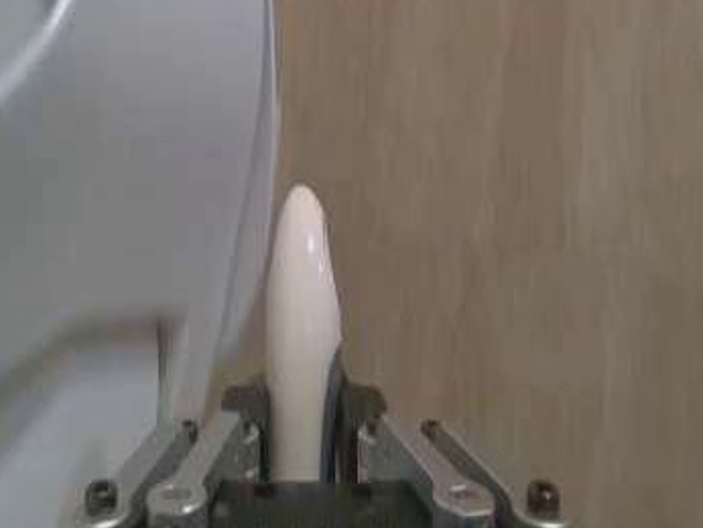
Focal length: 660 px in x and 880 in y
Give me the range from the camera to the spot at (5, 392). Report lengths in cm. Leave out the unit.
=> 23.4
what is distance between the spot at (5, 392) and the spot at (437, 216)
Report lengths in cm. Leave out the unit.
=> 40.8
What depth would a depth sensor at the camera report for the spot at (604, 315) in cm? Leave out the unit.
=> 51.5
